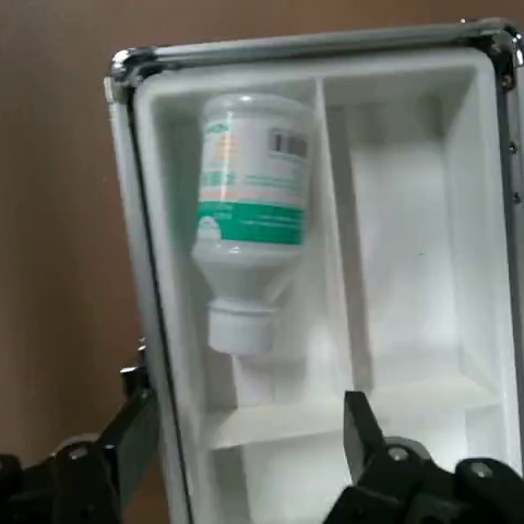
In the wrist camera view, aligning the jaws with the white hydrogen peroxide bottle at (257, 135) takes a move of 0.2 centimetres to the right and 9.9 centimetres up.
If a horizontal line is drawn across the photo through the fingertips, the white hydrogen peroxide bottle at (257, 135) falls above it.
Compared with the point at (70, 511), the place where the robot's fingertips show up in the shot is higher.
